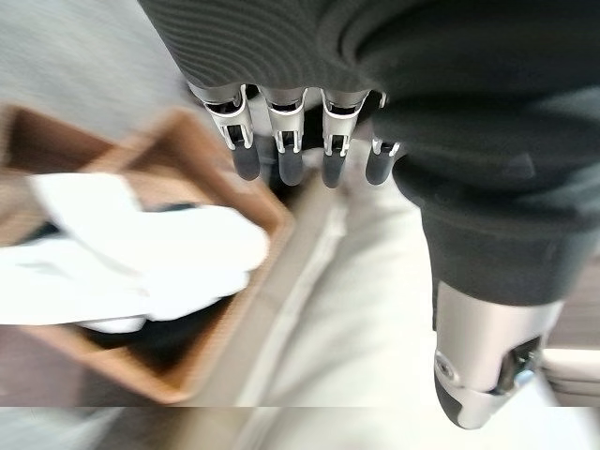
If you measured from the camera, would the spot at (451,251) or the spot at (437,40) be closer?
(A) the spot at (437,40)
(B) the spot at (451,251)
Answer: A
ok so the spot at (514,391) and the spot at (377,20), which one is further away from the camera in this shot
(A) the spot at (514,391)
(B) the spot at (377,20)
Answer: A
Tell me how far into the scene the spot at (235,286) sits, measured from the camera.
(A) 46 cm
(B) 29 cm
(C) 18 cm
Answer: A
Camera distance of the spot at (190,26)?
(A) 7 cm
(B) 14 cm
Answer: A
